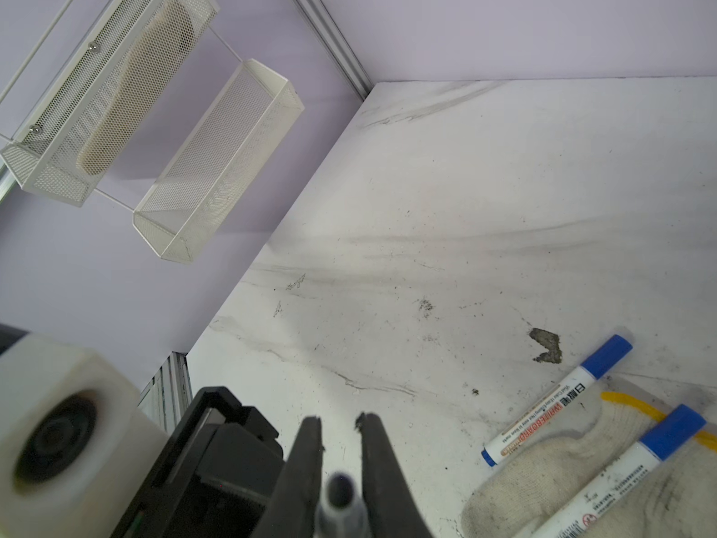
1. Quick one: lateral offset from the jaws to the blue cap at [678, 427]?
Just about 213mm right.
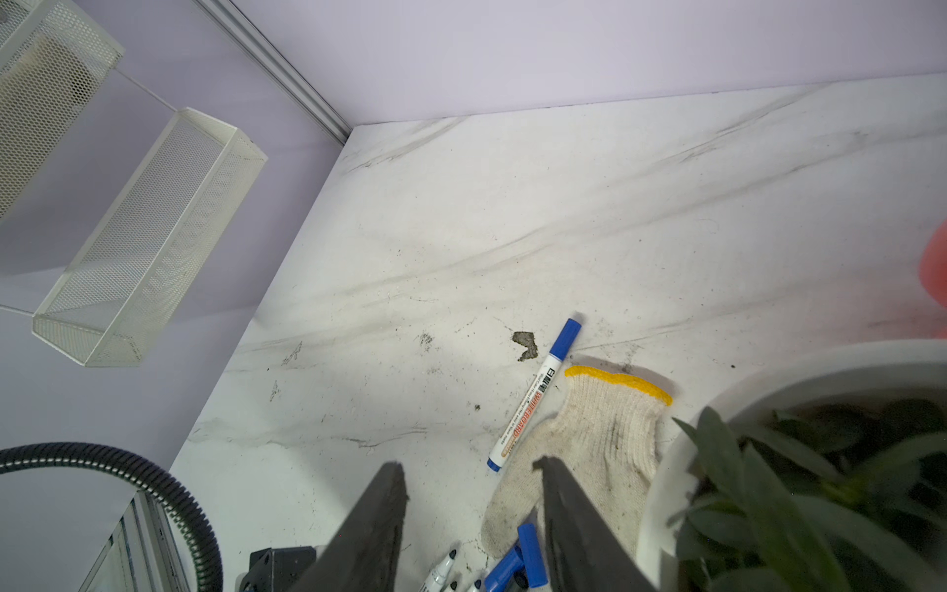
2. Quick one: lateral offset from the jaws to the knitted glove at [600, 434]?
Just about 102mm right.
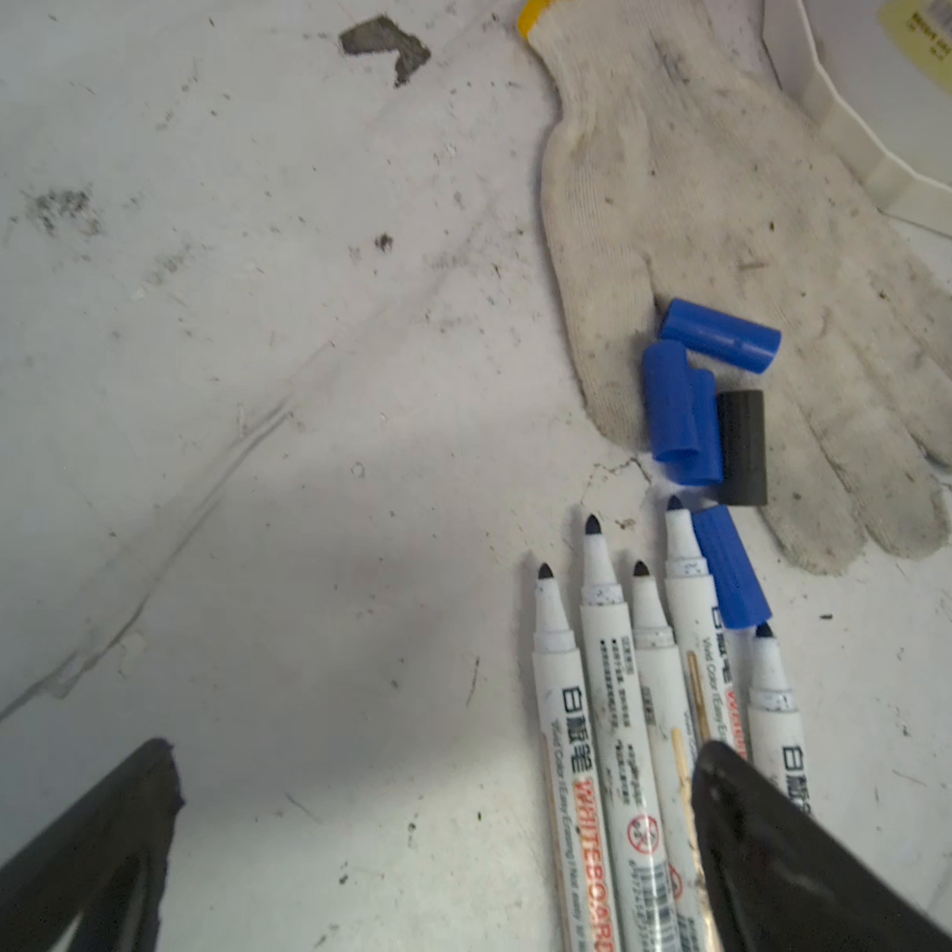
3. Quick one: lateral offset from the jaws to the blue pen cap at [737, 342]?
Just about 96mm right.
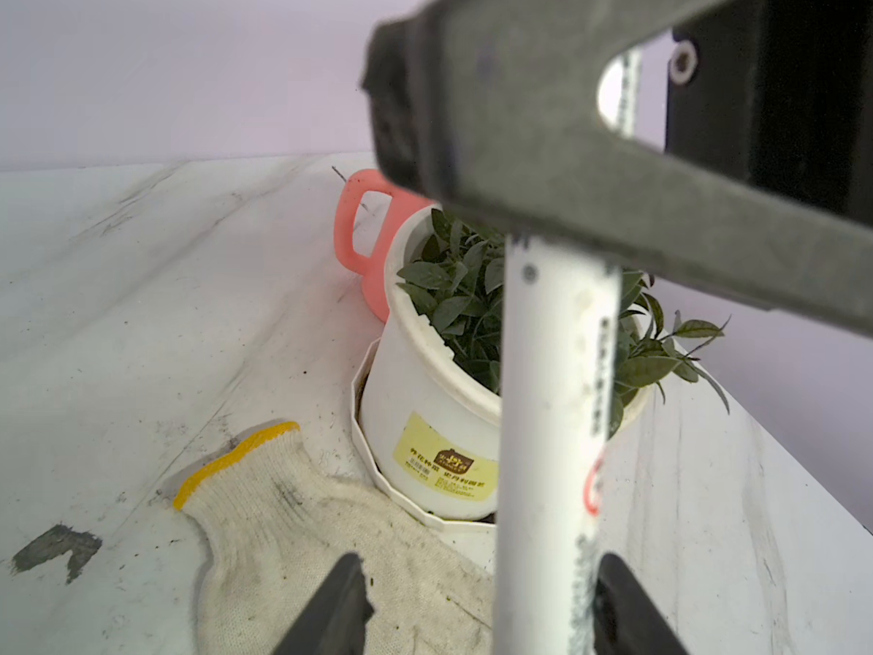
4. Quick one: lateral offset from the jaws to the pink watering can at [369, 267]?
Just about 95mm left.
